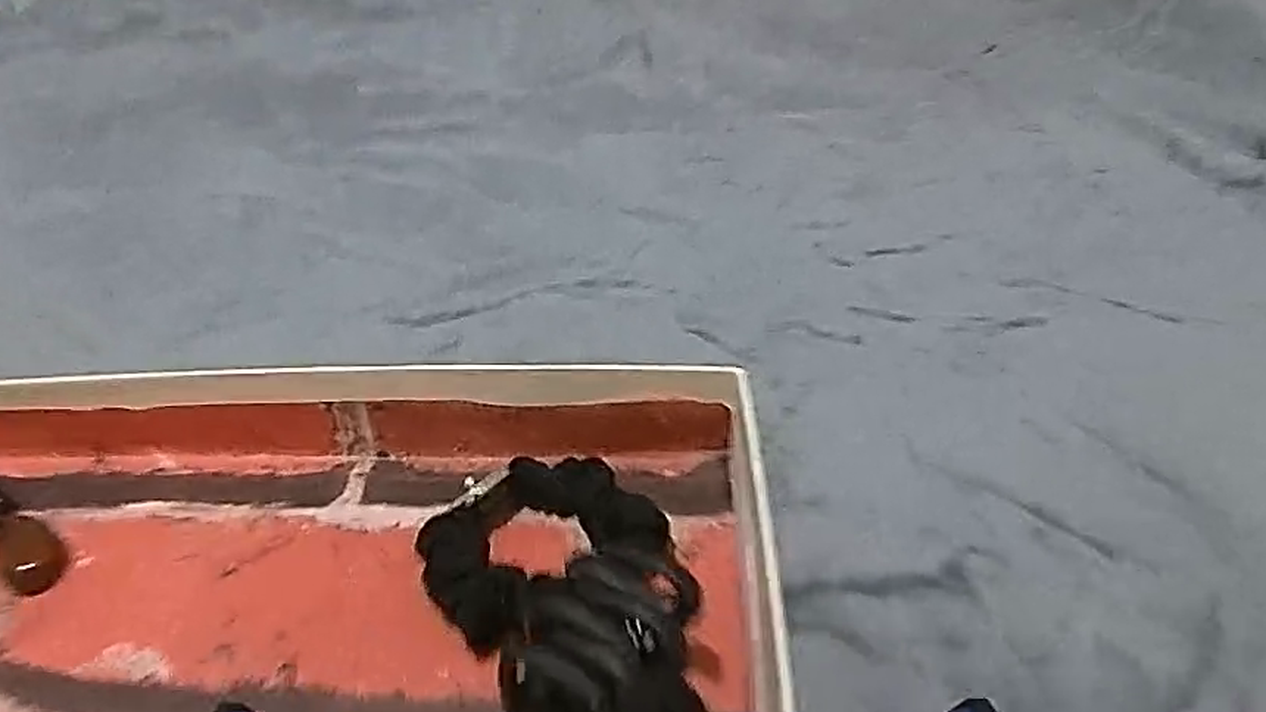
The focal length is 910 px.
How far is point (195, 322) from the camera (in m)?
0.352
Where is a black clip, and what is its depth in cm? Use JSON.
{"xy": [580, 600], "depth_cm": 19.3}
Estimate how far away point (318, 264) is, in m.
0.379
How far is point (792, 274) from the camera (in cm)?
36.3
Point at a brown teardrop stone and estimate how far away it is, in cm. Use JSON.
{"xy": [28, 556], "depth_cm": 24.8}
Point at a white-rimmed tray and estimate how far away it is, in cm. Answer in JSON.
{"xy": [764, 653], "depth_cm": 20.5}
